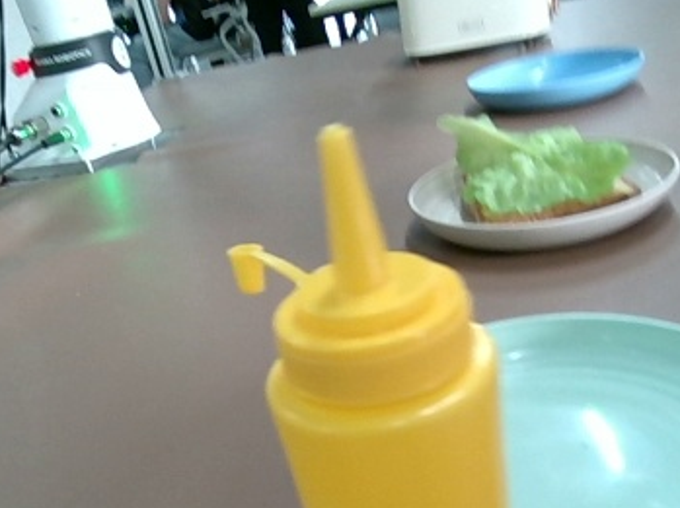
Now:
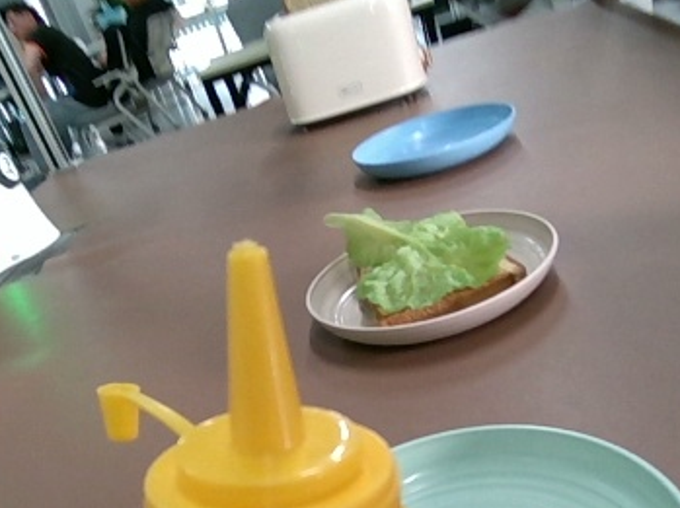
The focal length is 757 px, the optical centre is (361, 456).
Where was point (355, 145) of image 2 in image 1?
[471, 73]
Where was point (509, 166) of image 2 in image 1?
[630, 110]
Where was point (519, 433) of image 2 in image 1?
[624, 325]
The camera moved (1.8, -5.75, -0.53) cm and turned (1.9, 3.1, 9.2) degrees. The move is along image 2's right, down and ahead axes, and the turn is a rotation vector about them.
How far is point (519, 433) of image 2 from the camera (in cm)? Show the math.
In image 1: (624, 325)
Lens distortion: small
With the camera's turn undone = (624, 325) rotated by (-1.9, -3.1, -9.2) degrees = (556, 316)
Parallax in y = 316 - 433 = -117 px
Pixels from centre = 316 - 456 = -140 px
Depth = (focal length * move down - pixels from centre * move ahead) / parallax = (757 * (-5.75) - (-140) * (-0.53)) / (-117) = (-4352.75 - 74.2) / (-117) = -4426.95 / (-117) = 37.8 cm
